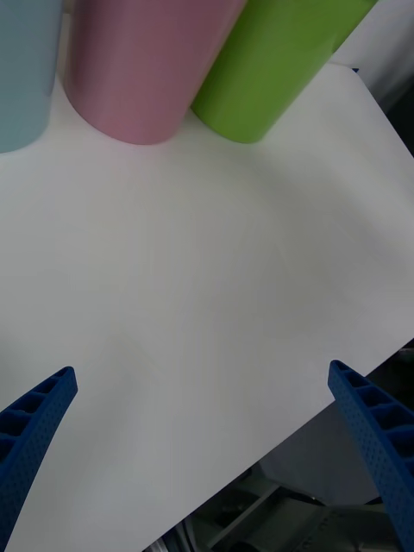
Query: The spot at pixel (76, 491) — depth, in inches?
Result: The spot at pixel (76, 491) sits about 8.8 in away.
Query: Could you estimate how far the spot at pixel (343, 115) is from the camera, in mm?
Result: It's 730 mm away.
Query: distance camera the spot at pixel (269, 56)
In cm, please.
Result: 41.6 cm or so.
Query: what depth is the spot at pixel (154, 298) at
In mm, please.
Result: 321 mm, roughly.
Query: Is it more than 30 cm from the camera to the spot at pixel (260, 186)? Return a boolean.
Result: True
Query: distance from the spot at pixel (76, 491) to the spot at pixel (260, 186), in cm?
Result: That's roughly 41.2 cm.
